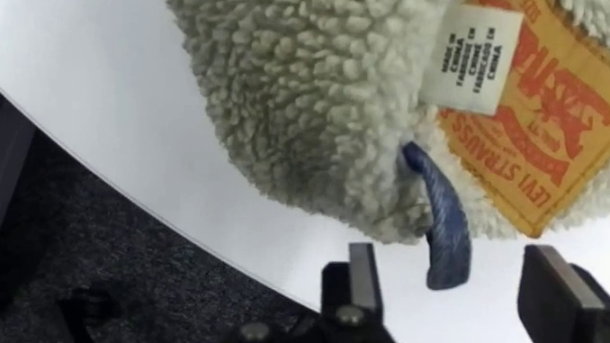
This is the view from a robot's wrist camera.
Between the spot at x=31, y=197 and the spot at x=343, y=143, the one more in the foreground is the spot at x=343, y=143.
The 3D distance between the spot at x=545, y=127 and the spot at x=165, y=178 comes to 16.3 cm.
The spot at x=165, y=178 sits 27.9 cm from the camera.
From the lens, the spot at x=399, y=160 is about 16.1 cm away.
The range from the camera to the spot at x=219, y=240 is 27.3 cm.
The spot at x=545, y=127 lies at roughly 20.0 cm from the camera.
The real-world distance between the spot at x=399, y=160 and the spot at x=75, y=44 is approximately 19.3 cm.
